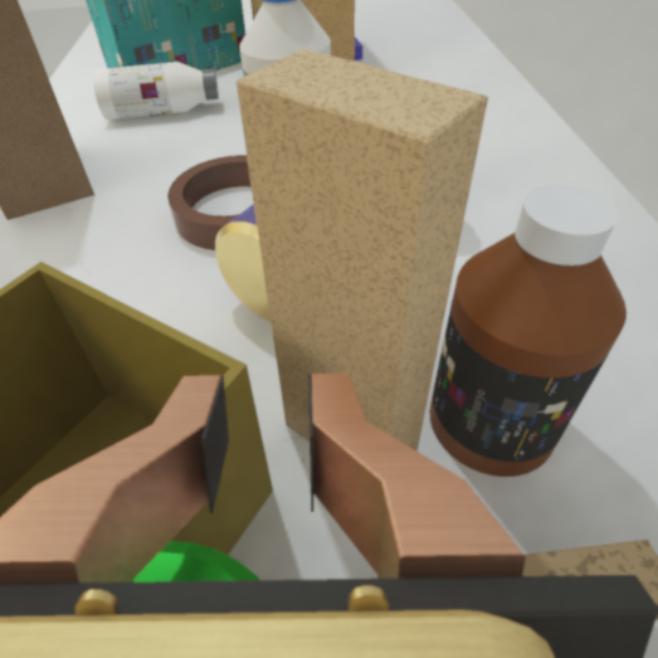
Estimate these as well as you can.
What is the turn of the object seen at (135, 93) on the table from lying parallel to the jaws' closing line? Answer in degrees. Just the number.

6

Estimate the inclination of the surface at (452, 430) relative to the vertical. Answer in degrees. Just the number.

0

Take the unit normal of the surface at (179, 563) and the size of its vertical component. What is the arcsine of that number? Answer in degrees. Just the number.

90

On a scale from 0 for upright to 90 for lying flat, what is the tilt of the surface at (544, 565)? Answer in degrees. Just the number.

90

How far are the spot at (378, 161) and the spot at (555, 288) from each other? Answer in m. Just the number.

0.092

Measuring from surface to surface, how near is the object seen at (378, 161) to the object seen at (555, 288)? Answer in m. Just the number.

0.014

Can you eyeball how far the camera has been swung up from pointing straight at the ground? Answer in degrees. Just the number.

42

